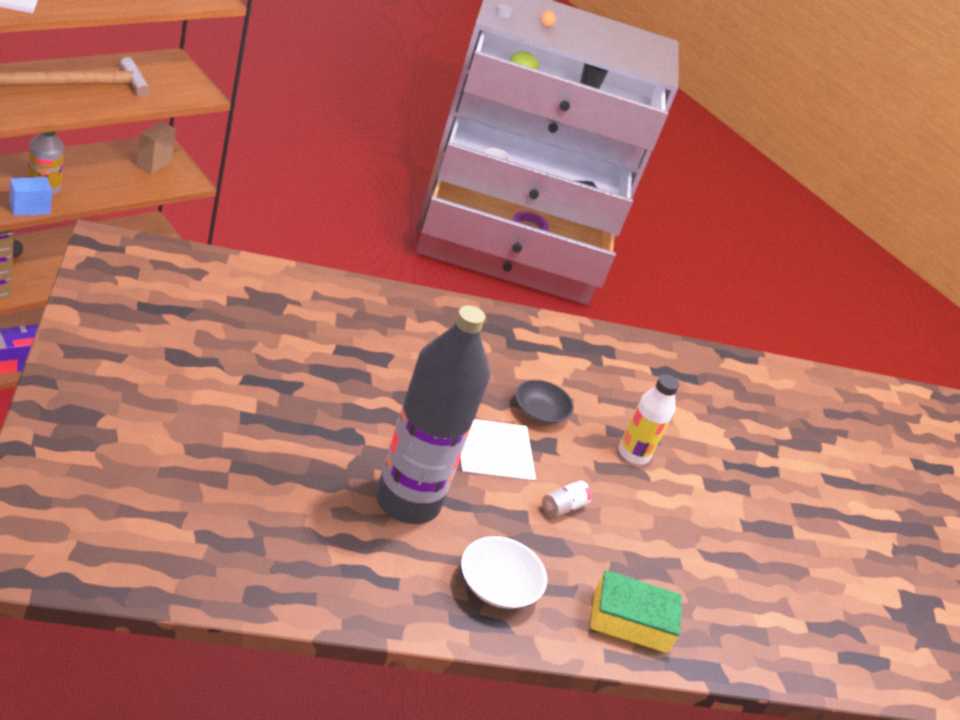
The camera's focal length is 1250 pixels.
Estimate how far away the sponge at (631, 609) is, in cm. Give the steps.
Physical size ≈ 10.9 cm
Endpoints: (594, 598), (680, 625)
Size in pixels = √((680 − 594)² + (625 − 598)²) = 90 px
Distance = focal length × physical size / size in pixels = 1250 × 10.9 / 90 = 151.4 cm
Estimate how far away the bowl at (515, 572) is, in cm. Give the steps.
Physical size ≈ 10.2 cm
Endpoints: (463, 572), (545, 572)
Size in pixels = 545 − 463 = 82 px
Distance = focal length × physical size / size in pixels = 1250 × 10.2 / 82 = 155.5 cm
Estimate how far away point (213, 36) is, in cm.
418.1
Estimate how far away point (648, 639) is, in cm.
152.3
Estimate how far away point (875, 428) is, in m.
2.009
